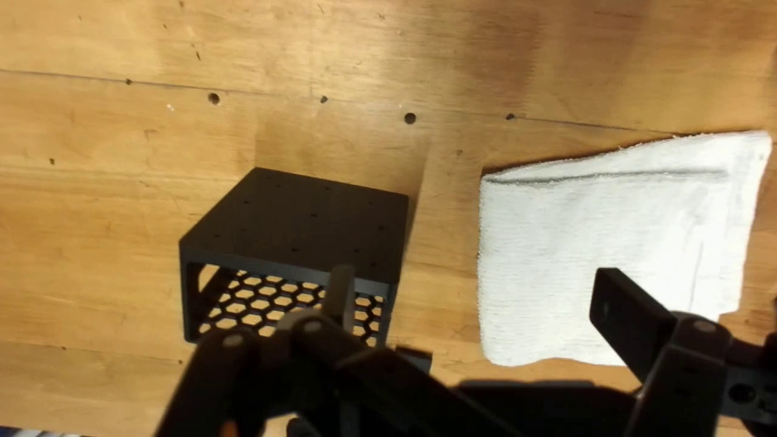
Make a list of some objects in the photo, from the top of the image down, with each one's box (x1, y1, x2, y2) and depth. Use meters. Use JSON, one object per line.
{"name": "white folded cloth", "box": [478, 131, 772, 365], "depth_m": 0.362}
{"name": "black plastic box", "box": [179, 168, 409, 345], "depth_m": 0.274}

